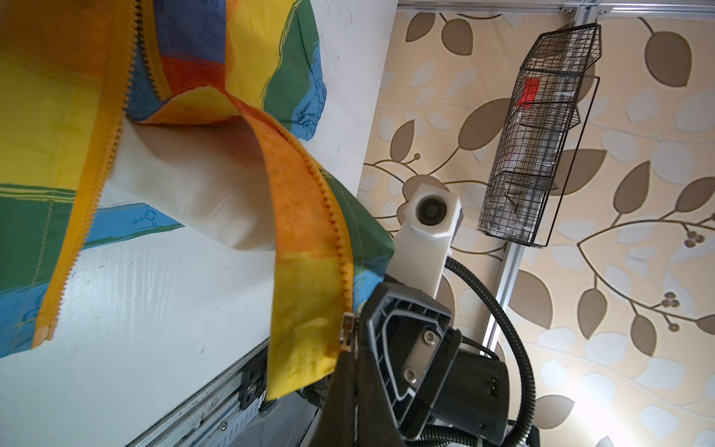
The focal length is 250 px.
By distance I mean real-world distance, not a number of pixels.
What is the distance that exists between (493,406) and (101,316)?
0.978 feet

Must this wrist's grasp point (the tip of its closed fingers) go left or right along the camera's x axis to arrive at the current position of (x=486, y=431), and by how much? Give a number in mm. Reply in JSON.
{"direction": "right", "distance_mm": 100}

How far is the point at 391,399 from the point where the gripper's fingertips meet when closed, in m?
0.064

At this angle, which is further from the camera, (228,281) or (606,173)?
(606,173)

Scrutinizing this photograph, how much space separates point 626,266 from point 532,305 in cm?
20.3

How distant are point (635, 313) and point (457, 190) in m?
0.451

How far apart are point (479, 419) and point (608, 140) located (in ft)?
2.153

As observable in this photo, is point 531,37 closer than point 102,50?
No

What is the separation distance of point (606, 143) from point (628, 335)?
40.1cm

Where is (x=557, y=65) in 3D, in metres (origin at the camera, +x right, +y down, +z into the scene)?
(0.429, -0.320, 0.536)

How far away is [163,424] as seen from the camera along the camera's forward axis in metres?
0.250

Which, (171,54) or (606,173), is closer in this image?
(171,54)

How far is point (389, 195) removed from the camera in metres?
0.704

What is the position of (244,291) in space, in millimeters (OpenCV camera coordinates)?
(-147, 82, 323)

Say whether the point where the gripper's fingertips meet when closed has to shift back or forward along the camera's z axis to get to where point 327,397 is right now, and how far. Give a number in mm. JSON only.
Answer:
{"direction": "back", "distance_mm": 25}

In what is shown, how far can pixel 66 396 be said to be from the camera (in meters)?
0.171

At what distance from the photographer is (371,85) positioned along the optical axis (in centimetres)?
56.5

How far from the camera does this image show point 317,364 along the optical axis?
0.368ft

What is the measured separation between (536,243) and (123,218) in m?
0.716

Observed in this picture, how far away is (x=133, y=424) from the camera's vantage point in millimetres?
222

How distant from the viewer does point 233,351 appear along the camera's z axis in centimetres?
33.0

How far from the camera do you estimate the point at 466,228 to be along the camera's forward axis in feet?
2.114

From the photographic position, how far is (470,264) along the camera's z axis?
0.646m

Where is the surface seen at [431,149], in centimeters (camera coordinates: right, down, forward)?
(19.5, -18.6, 66.5)

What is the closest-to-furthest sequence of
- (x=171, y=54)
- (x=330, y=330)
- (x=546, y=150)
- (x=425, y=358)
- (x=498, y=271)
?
(x=330, y=330) < (x=425, y=358) < (x=171, y=54) < (x=546, y=150) < (x=498, y=271)

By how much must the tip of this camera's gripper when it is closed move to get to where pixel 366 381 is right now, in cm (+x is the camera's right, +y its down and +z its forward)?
(0.3, -0.7, -2.0)

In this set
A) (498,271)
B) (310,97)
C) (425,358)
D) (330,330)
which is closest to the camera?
(330,330)
